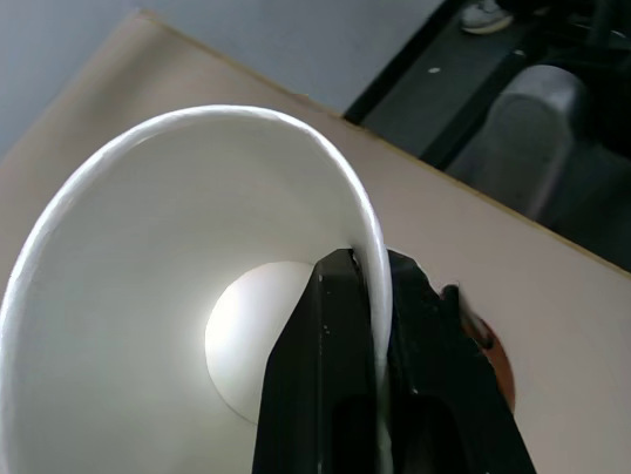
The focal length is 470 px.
Please determine whether point (394, 282) is closer to the camera than point (589, 280). yes
farther from camera: point (549, 95) or point (24, 284)? point (549, 95)
how far away is point (538, 78) from the camera in this shot
Give it in centimetres. Just the number. 45.5
what is distance of point (316, 144) to the camera
Give it in centimetres. Just the number. 7.4
Say how far point (24, 284) is from point (538, 78). Give it in centimetres. Just the number. 49.4
the depth at point (269, 231), in centimetres? Just the number. 12.5
Point (394, 282) is how far from point (589, 280), in centimetres? Just the number. 21.8
